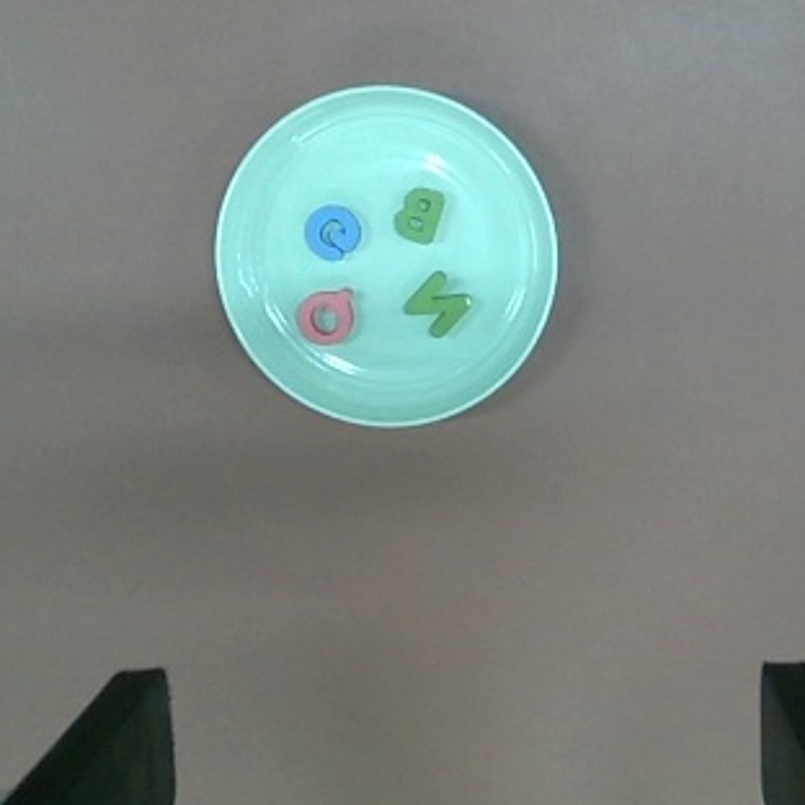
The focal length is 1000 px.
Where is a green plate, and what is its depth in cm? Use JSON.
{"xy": [385, 230], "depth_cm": 59.4}
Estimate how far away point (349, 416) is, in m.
0.595
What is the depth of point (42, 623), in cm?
64.2
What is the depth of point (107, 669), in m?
0.647
